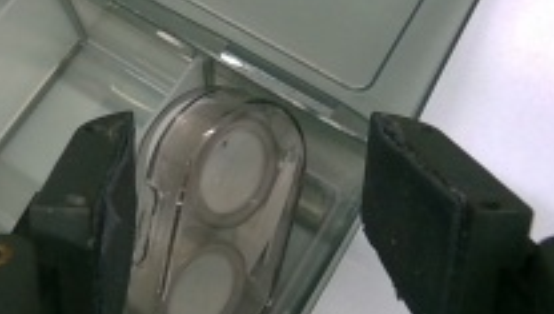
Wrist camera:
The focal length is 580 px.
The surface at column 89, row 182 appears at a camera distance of 0.076 meters.
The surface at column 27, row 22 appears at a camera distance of 0.145 meters.
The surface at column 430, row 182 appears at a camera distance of 0.079 meters.
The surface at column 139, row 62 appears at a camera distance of 0.177 meters.
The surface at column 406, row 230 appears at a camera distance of 0.085 meters.
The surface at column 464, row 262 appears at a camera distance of 0.073 meters.
